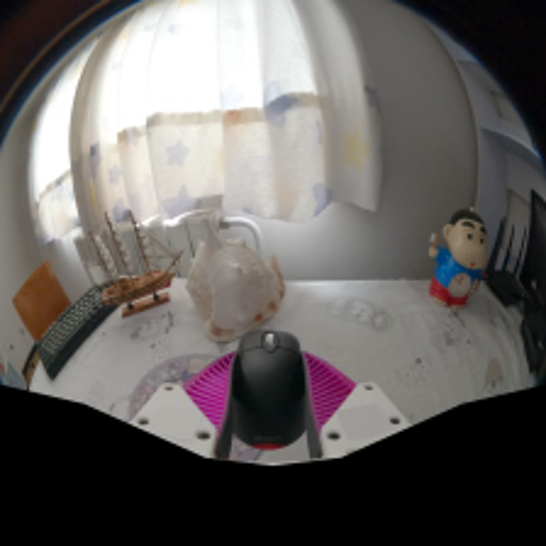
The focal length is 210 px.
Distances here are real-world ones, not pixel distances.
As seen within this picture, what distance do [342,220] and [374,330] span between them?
399 mm

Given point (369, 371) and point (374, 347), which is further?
point (374, 347)

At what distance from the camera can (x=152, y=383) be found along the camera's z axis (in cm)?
27.1

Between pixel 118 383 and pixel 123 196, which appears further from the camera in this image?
pixel 123 196

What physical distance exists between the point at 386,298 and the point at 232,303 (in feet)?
1.061

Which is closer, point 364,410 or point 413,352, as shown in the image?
point 364,410

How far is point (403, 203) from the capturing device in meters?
0.572

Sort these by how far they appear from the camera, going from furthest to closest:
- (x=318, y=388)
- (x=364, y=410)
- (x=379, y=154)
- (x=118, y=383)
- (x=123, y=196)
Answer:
(x=123, y=196) → (x=379, y=154) → (x=118, y=383) → (x=318, y=388) → (x=364, y=410)

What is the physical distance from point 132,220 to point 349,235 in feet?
2.034

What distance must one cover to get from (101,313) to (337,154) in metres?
0.757

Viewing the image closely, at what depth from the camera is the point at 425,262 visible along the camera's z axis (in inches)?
26.03

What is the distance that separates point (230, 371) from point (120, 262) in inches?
15.31

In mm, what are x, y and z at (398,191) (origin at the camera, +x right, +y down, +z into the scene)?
(396, -256, 555)

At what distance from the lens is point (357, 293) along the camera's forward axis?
44.3cm

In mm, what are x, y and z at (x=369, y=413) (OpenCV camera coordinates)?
(42, 62, 71)

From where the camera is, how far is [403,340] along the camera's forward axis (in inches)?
12.68

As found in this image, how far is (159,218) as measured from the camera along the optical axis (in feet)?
1.988

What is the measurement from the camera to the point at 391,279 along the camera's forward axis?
0.725 meters

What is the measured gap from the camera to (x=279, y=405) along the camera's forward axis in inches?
4.20

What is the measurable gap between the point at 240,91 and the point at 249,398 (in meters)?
0.607

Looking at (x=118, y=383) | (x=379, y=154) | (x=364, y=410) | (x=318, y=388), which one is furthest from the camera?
(x=379, y=154)

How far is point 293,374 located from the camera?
0.387 feet

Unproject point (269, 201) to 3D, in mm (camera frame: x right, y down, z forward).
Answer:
(-11, -191, 551)
